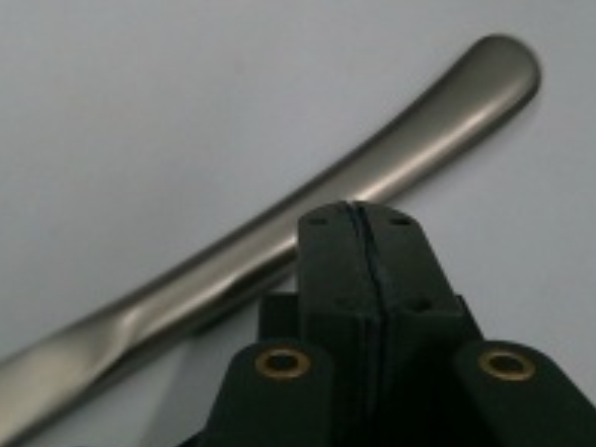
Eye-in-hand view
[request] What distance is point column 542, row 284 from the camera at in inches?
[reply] about 4.9 inches
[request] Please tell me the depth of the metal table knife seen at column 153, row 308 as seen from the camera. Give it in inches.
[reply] about 4.4 inches
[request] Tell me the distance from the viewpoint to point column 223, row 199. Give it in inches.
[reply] about 5.0 inches
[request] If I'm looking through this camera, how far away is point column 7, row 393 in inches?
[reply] about 4.1 inches
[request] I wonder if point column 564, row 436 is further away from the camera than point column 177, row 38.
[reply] no
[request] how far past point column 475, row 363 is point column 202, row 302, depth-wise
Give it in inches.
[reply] about 1.6 inches
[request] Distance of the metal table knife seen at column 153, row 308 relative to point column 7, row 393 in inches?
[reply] about 1.0 inches
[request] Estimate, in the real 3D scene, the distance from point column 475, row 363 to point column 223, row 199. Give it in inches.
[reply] about 2.6 inches
